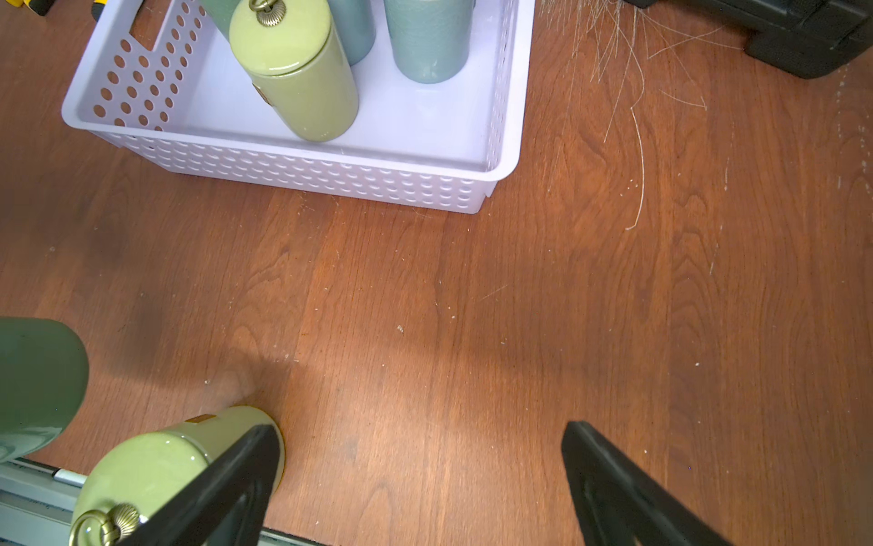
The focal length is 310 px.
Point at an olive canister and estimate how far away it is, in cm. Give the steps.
Pixel: (286, 48)
Edge pixels: (252, 81), (343, 50)
Apparent size = √((343 - 252)² + (81 - 50)²) = 96 px
True size ≈ 7.2 cm
Distance = focal length · true size / apparent size = 310 · 7.2 / 96 = 23.2 cm
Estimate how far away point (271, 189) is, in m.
0.292
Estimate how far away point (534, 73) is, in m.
0.302
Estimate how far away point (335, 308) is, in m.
0.267
